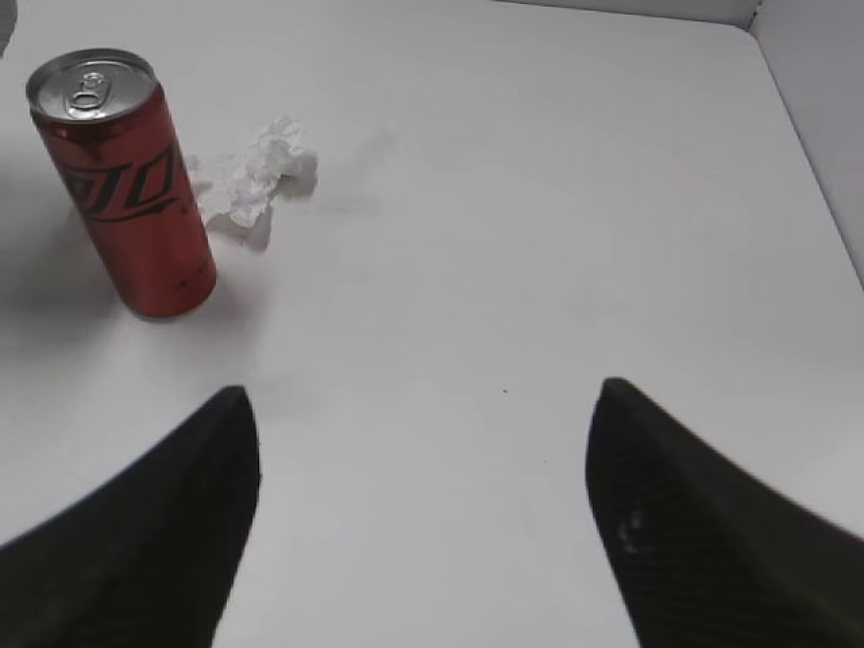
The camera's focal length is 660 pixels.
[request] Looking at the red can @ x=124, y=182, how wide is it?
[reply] 5 centimeters wide.
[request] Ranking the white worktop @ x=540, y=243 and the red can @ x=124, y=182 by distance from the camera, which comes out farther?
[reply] It would be the white worktop.
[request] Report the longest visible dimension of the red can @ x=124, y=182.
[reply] close to 14 centimeters
